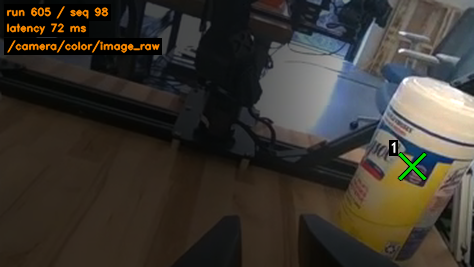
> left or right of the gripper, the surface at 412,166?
Right.
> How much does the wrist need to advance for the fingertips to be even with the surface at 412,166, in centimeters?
32.3 centimeters.
